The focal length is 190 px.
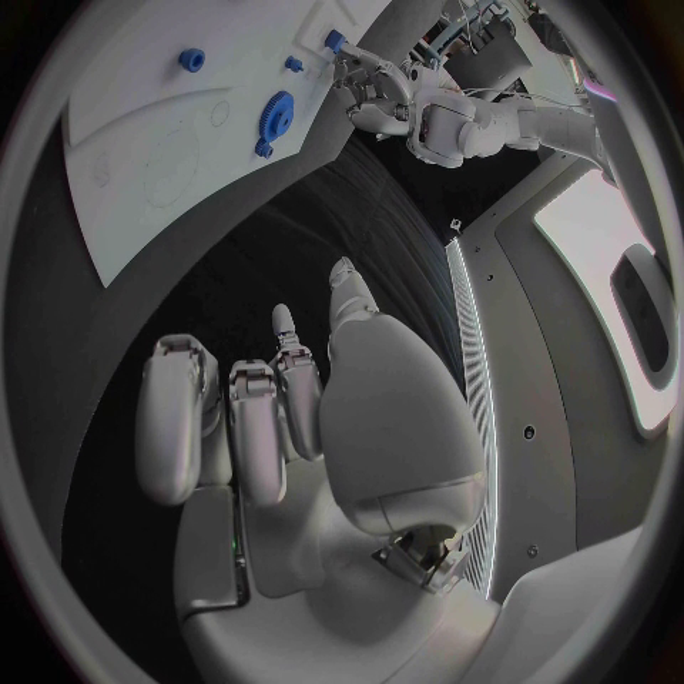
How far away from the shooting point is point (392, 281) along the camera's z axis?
1132 mm

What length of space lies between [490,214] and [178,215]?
3257mm

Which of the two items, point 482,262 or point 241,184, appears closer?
point 241,184

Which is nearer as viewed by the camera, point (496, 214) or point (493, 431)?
point (493, 431)

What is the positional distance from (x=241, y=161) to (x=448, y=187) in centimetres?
280.4

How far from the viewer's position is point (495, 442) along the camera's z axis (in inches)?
45.25

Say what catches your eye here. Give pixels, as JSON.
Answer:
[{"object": "gear", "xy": [277, 113]}]

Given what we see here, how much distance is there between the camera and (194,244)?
0.742ft

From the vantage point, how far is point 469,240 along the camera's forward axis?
7.182 feet

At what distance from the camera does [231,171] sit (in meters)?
0.194

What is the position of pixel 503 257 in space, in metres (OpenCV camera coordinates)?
(1.931, -0.780, 1.637)

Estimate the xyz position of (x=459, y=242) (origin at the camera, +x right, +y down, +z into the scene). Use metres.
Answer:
(1.804, -1.159, 2.338)

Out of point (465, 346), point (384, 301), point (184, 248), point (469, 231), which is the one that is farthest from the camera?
point (469, 231)

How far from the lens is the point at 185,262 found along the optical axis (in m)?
0.229

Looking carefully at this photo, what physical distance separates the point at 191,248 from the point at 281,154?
20.9 cm

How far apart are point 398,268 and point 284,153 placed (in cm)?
108.7

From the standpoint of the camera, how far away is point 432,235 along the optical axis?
227.1 cm

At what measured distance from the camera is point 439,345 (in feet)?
4.437
